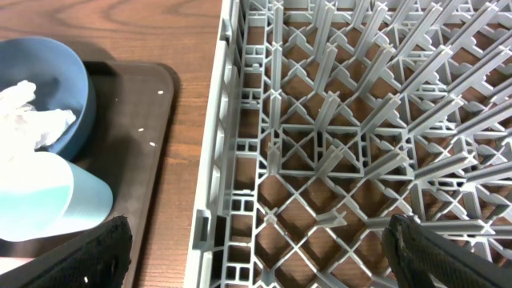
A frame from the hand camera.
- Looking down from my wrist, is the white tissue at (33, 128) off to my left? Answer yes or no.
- Yes
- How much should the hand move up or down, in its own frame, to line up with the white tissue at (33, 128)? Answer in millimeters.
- 37 millimeters down
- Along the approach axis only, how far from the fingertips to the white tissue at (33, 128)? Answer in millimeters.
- ~203 millimeters
